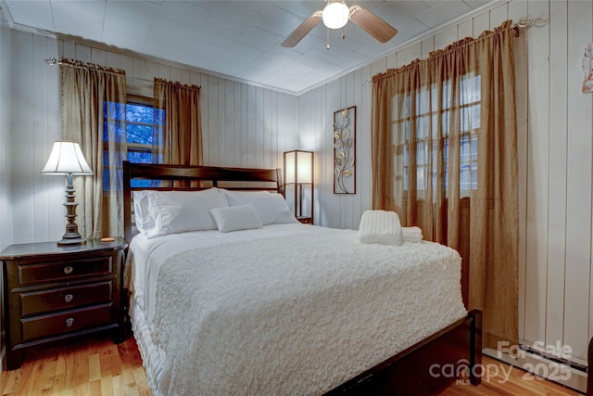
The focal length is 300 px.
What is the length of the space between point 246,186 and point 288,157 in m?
0.73

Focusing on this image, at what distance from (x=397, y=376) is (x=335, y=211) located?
2.52 meters

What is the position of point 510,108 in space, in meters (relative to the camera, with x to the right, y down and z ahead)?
(1.52, -0.63, 2.10)

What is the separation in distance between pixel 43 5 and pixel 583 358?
4.46m

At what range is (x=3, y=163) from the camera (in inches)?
87.5

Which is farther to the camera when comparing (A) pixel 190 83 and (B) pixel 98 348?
(A) pixel 190 83

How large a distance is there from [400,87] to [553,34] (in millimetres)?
1146

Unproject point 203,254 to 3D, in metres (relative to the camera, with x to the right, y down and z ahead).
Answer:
(-0.52, 0.31, 1.64)

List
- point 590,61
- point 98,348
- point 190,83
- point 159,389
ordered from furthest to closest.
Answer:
point 190,83
point 98,348
point 590,61
point 159,389

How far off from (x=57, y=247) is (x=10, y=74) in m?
1.50

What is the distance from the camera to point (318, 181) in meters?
4.05

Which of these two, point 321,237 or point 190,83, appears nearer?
point 321,237

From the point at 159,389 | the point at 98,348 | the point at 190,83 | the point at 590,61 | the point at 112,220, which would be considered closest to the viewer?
the point at 159,389

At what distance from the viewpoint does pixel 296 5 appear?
222 cm

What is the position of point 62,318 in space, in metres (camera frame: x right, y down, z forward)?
(-1.70, 0.87, 2.14)

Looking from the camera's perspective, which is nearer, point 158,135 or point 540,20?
point 540,20

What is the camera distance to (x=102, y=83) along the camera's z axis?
2818mm

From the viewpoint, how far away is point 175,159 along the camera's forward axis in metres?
3.18

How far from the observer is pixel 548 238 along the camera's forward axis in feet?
6.54

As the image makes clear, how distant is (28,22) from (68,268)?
2.07 meters

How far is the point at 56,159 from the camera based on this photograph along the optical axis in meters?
2.34

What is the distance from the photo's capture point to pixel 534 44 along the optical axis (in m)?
2.04

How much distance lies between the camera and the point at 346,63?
3289mm
